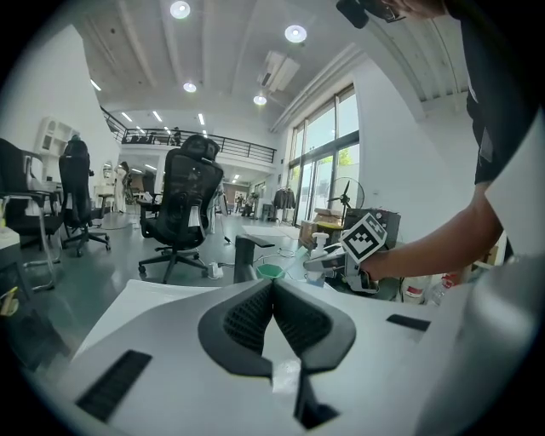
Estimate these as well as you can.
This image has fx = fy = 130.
Estimate how far from the lens the spot at pixel column 248, row 231 is. Reply in plain English.
It's about 339 centimeters away.
Can you tell if the spot at pixel column 346, row 169 is more than 500 centimeters away from the camera?
nope
I want to know how far the spot at pixel column 189, row 196 is from the spot at pixel column 178, row 133. Reply in plain English.
Best guess: 677 centimeters.
Tell me the distance from the camera to the spot at pixel column 178, row 133. Reply in plain English.
That's 478 centimeters.
From the viewpoint of this shot, is the spot at pixel column 333, row 168 under 160 centimeters away?
nope
Which is further into the scene, the spot at pixel column 341, row 125 or the spot at pixel column 224, row 102? Reply in plain English.
The spot at pixel column 224, row 102 is further.
Looking at this photo, what's the depth of the spot at pixel column 189, row 196? Reply in plain English.
It's about 87 centimeters away.
How distant is the spot at pixel column 346, row 169 from the spot at pixel column 333, row 168? Reply in plain English.
~44 centimeters
